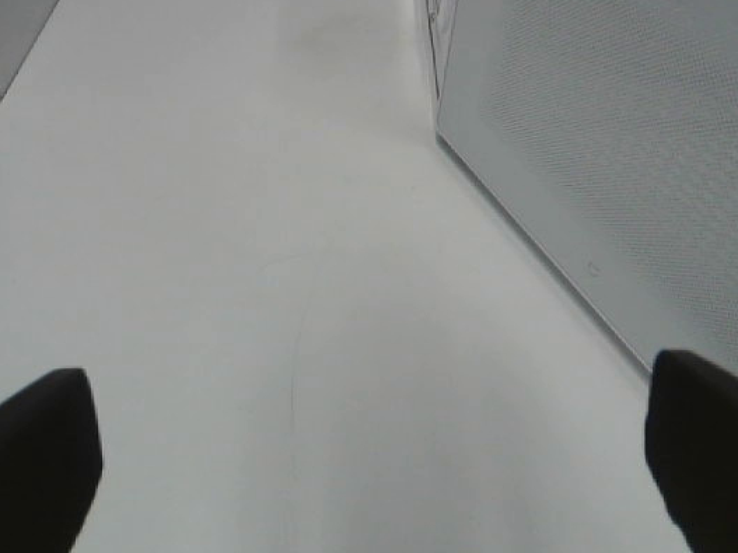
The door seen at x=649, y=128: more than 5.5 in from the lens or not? Yep
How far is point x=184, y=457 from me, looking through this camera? 14.5 in
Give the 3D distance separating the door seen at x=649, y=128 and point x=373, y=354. 7.7 in
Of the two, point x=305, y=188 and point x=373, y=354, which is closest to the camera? Point x=373, y=354
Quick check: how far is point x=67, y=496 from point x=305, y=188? 15.5 in
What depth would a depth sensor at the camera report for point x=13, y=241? 17.7 in
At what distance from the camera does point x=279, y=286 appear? 17.3 in
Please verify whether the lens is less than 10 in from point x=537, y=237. Nope
